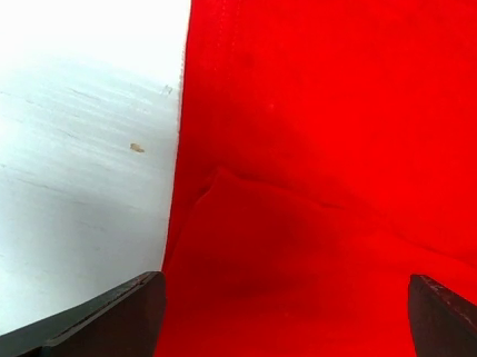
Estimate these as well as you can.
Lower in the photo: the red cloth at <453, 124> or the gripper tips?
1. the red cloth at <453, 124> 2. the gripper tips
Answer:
2
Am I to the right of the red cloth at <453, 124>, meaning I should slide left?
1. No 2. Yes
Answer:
1
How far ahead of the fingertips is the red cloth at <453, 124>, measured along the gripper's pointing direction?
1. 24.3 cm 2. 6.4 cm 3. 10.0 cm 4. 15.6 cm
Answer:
3
